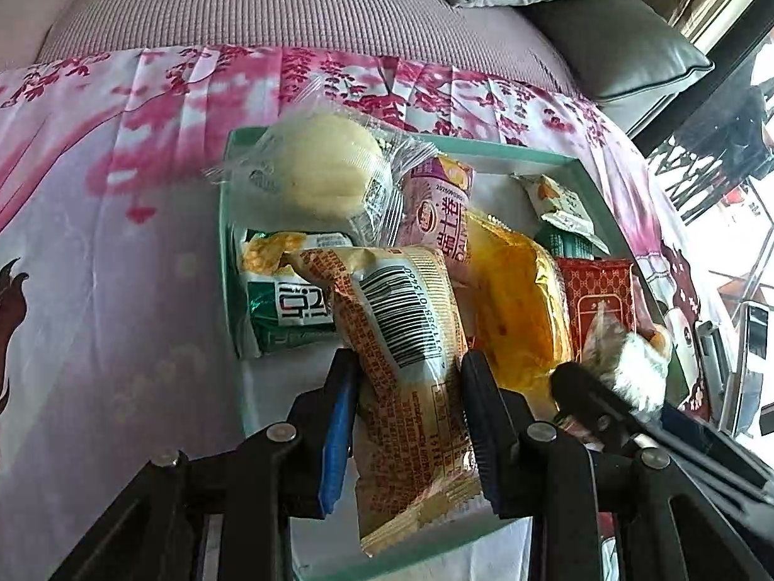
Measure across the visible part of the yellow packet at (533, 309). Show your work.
Actual size ≈ 5.0 cm
Endpoints: (474, 317), (566, 305)
Apparent size = √((566 - 474)² + (317 - 305)²) = 93 px
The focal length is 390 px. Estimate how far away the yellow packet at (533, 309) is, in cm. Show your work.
Distance from the camera = focal length × actual size / apparent size = 390 × 5.0 / 93 = 21.0 cm
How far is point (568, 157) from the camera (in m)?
0.308
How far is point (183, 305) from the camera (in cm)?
16.5
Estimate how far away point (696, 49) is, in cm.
48.0
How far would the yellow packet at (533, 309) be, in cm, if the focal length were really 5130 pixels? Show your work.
Distance from the camera = focal length × actual size / apparent size = 5130 × 5.0 / 93 = 275.8 cm
